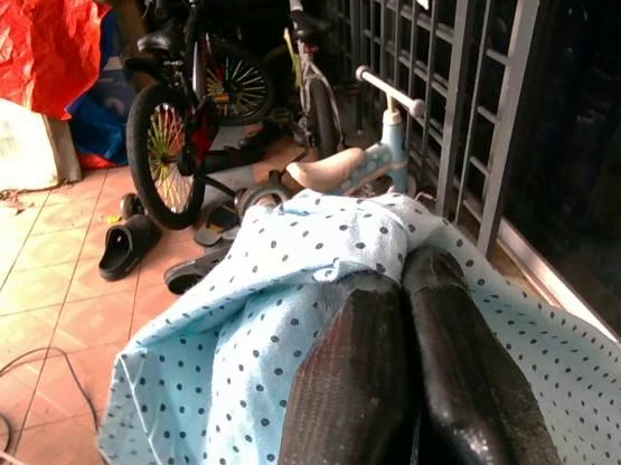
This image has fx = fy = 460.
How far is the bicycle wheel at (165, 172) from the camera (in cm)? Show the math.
Physical size ≈ 41.2 cm
Endpoints: (146, 87), (178, 229)
Size in pixels = √((178 - 146)² + (229 - 87)²) = 146 px
Distance = focal length · physical size / size in pixels = 460 · 41.2 / 146 = 129.8 cm
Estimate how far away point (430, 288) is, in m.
0.077
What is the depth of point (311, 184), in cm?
120.3
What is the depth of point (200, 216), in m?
1.503
